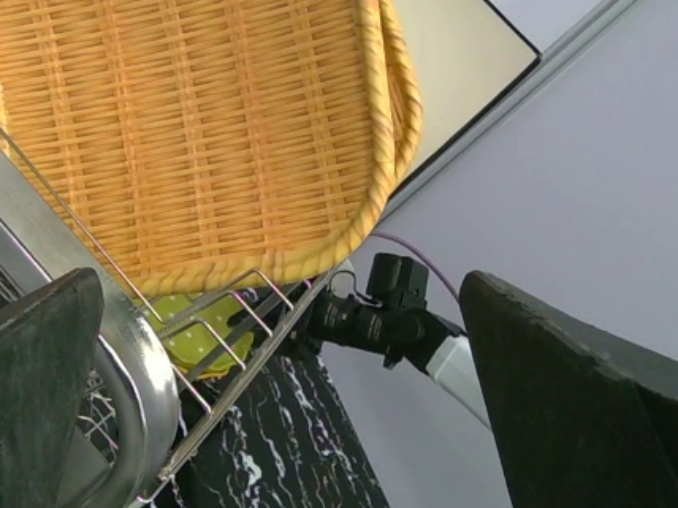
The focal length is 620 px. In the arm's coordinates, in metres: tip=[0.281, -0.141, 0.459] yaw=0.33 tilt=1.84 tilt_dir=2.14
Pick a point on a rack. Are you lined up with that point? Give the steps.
Rack: at (0, 236)
Going straight down, the gripper lands at: (174, 389)
Gap right in the image ≈ -0.059 m
Gap up in the image ≈ 0.007 m
Image right, in the arm's axes = (cos(yaw), sin(yaw)) = (cos(0.33), sin(0.33)) = (0.946, 0.324)
Image up, in the arm's axes = (-sin(yaw), cos(yaw)) = (-0.324, 0.946)
Move = gap right × image right + gap up × image up = -0.059 × (0.946, 0.324) + 0.007 × (-0.324, 0.946) = (-0.058, -0.012) m
Goal = tip + move = (0.281, -0.141) + (-0.058, -0.012) = (0.223, -0.153) m
Distance to move = √((-0.058)² + (-0.012)²) = 0.059 m
Lined up (within 0.02 m)? 0.059 ≥ 0.02, so no
